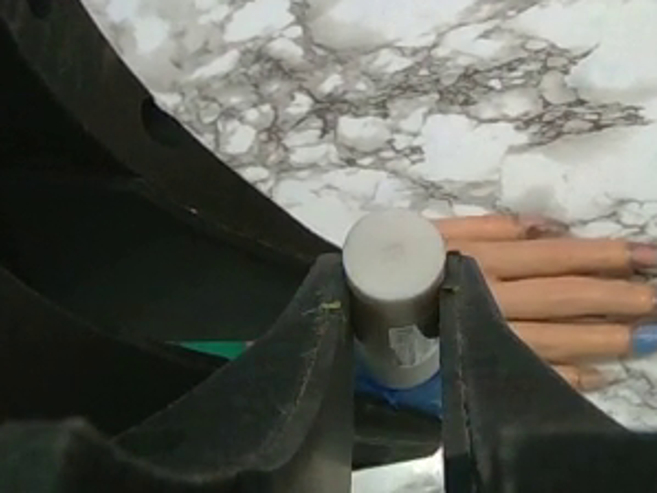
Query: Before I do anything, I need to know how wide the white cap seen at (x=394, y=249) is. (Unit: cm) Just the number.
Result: 1.3
